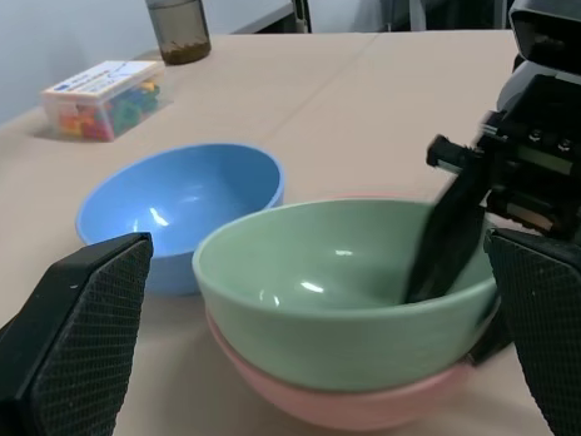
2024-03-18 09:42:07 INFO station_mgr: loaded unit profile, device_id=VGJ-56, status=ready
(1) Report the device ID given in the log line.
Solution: VGJ-56
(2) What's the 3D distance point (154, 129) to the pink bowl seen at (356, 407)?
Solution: 17.9 in
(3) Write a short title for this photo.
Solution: Robot Grippers and Colorful Bowls
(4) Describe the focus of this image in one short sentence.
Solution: The image is a little soft, with some motion blur around the dark gripper on the right.
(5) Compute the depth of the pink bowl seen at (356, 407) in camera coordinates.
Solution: 7.1 in
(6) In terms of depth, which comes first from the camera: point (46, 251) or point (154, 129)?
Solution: Point (46, 251)
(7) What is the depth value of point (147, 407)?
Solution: 9.8 in
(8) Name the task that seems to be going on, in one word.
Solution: Stacking
